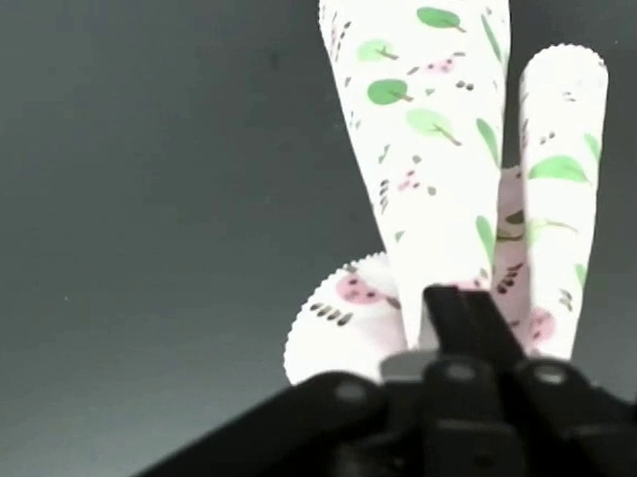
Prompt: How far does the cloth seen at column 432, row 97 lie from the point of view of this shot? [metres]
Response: 0.281 m

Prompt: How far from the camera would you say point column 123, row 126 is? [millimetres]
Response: 413 mm

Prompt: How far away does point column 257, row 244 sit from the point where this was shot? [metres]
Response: 0.444 m

